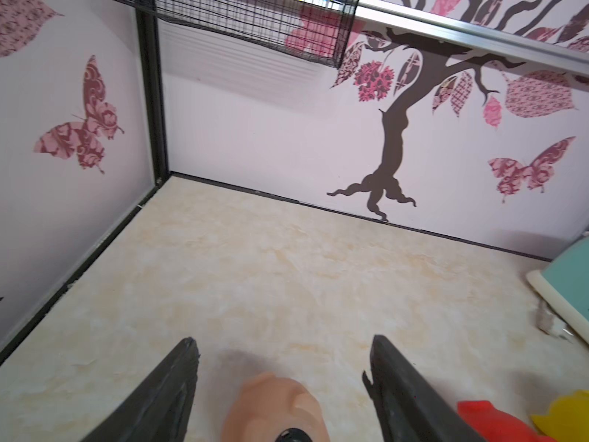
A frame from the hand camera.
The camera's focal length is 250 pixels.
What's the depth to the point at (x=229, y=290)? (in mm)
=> 424
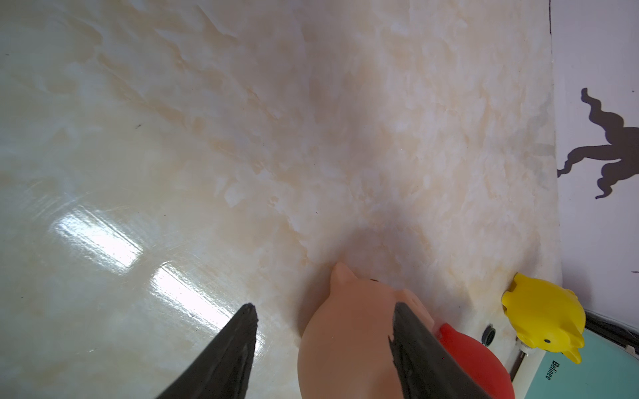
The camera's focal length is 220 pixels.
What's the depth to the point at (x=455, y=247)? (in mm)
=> 327
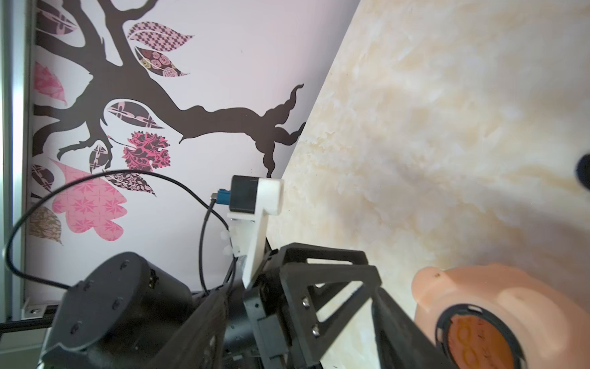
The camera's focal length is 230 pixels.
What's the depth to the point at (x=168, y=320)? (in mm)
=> 167
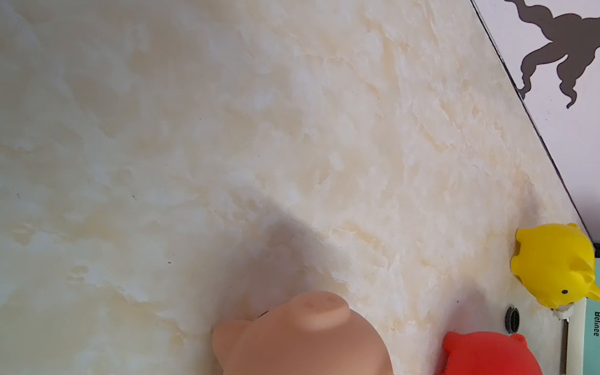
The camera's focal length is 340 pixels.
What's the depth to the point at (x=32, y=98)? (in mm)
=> 204
